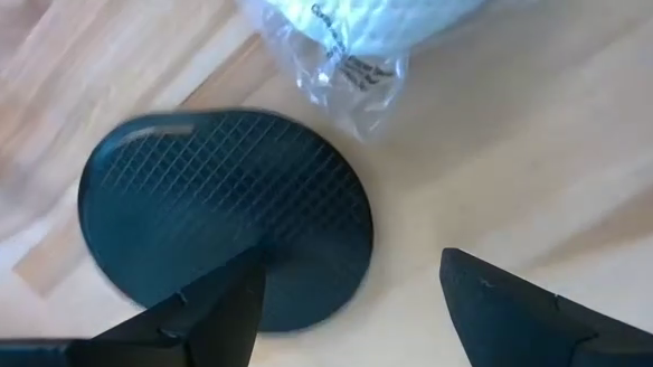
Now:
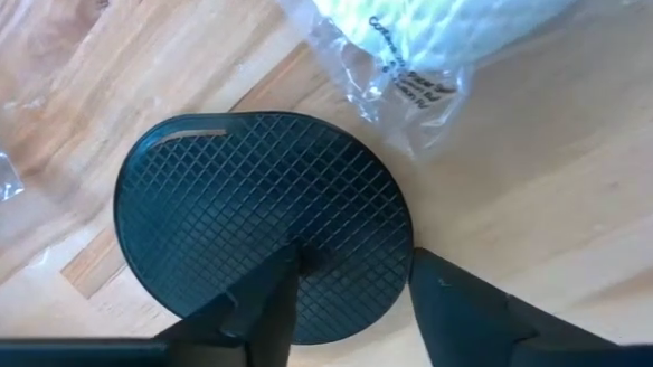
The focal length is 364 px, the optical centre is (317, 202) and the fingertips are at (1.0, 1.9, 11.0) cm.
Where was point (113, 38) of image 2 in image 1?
[66, 26]
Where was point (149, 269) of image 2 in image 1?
[113, 264]
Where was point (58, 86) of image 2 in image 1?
[8, 75]
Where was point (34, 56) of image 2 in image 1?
out of view
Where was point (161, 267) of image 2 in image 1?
[126, 263]
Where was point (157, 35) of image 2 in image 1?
[112, 23]
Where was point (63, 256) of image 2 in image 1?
[15, 253]
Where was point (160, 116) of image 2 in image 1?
[117, 105]
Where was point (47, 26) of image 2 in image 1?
out of view
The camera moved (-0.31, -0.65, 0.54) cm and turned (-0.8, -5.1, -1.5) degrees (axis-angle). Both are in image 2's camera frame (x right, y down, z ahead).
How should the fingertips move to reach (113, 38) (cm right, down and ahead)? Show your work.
Match in image 1: (66, 26)
Lens distortion: small
Without the rotation = (66, 26) rotated by (0.8, 5.1, 1.5) degrees = (114, 24)
Parallax in y = 24 - 38 = -14 px
Pixels from centre = 24 - 202 = -178 px
Depth = (focal length * move down - pixels from centre * move ahead) / parallax = (364 * (-0.65) - (-178) * 0.54) / (-14) = (-236.6 - (-96.12)) / (-14) = -140.48 / (-14) = 10.0 cm
Right of the camera = (x - centre x) * depth / focal length = (113 - 317) * 10.0 / 364 = -5.6 cm
Down from the camera = (y - centre y) * depth / focal length = (38 - 202) * 10.0 / 364 = -4.5 cm
From the fingertips = (right, down, depth) - fingertips = (-5.6, -4.5, 10.0) - (1.0, 1.9, 11.0) = (-6.6, -6.4, -1.0) cm
Between the fingers? no
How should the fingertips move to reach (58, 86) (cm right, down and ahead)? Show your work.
Match in image 1: (8, 75)
Lens distortion: small
Without the rotation = (8, 75) rotated by (0.8, 5.1, 1.5) degrees = (62, 71)
Parallax in y = 71 - 86 = -15 px
Pixels from centre = 71 - 202 = -131 px
Depth = (focal length * move down - pixels from centre * move ahead) / parallax = (364 * (-0.65) - (-131) * 0.54) / (-15) = (-236.6 - (-70.74)) / (-15) = -165.86 / (-15) = 11.1 cm
Right of the camera = (x - centre x) * depth / focal length = (58 - 317) * 11.1 / 364 = -7.9 cm
Down from the camera = (y - centre y) * depth / focal length = (86 - 202) * 11.1 / 364 = -3.5 cm
From the fingertips = (right, down, depth) - fingertips = (-7.9, -3.5, 11.1) - (1.0, 1.9, 11.0) = (-8.9, -5.4, 0.1) cm
Between the fingers? no
